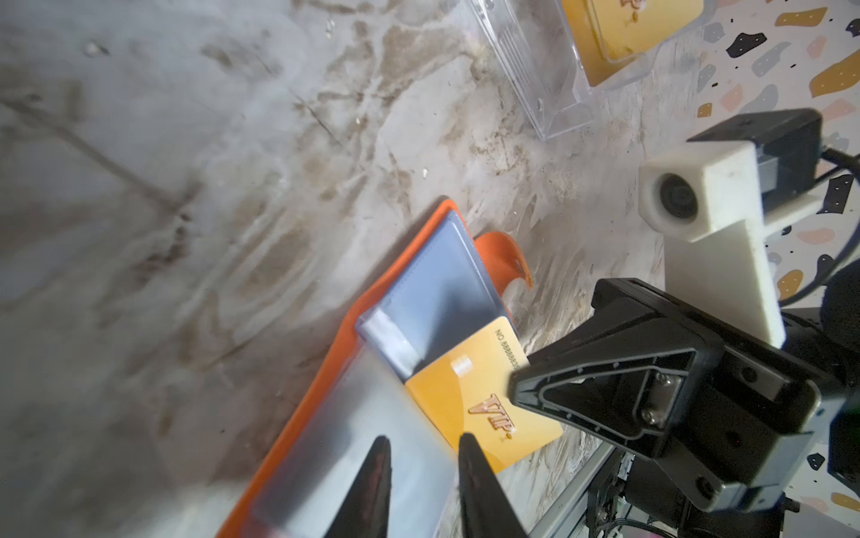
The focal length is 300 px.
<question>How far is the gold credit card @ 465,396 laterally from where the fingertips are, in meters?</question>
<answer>right 0.021</answer>
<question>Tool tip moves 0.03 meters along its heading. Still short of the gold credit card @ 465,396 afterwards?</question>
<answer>yes</answer>
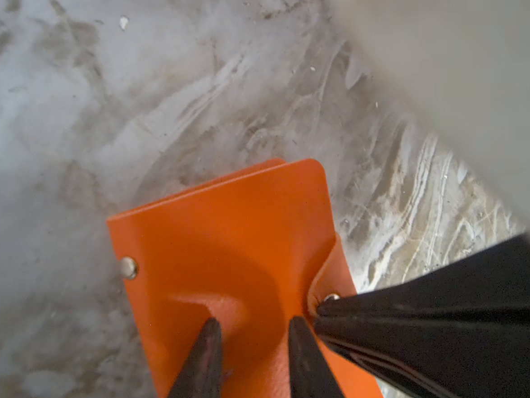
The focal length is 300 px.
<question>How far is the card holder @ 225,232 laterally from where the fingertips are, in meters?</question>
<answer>left 0.008</answer>
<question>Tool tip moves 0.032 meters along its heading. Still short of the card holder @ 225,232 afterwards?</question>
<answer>no</answer>
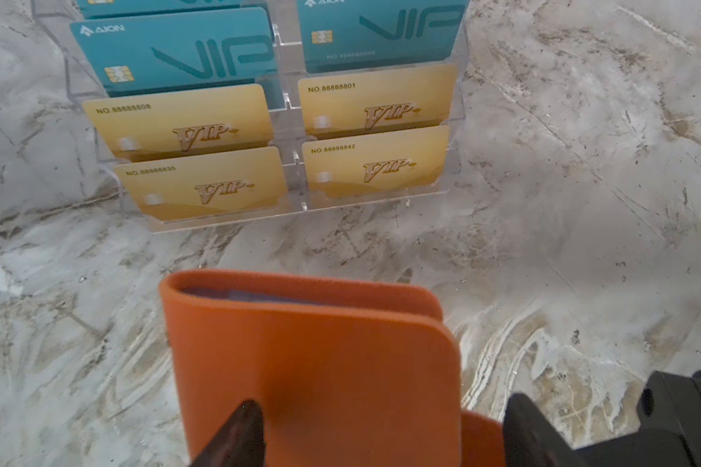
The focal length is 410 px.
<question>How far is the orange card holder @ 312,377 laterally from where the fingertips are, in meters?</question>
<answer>left 0.015</answer>
